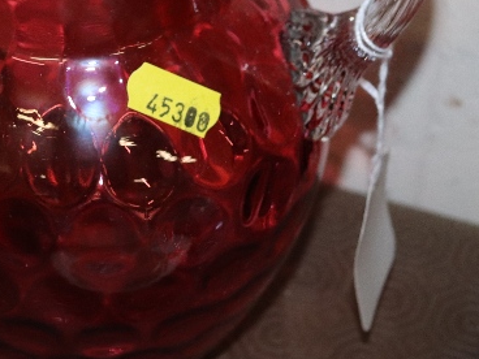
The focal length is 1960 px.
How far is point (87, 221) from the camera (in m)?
0.463
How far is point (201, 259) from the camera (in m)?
0.473
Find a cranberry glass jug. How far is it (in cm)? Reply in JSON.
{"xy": [104, 46], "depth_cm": 47.0}
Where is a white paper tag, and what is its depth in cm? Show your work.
Position in the image: (374, 247)
Opposite edges: (365, 331), (383, 154)
Apparent span = √((383 − 365)² + (331 − 154)²) = 178 px
Actual span ≈ 4.8 cm
Distance = focal length × actual span ÷ apparent span = 1960 × 4.8 ÷ 178 = 52.9 cm
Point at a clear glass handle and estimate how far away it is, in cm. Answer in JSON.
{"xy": [391, 5], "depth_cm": 47.6}
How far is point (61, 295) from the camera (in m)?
0.472
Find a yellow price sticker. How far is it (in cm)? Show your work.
Position in the image: (173, 99)
Opposite edges: (128, 81), (216, 117)
Apparent span = √((216 − 128)² + (117 − 81)²) = 95 px
Actual span ≈ 2.3 cm
Distance = focal length × actual span ÷ apparent span = 1960 × 2.3 ÷ 95 = 47.5 cm
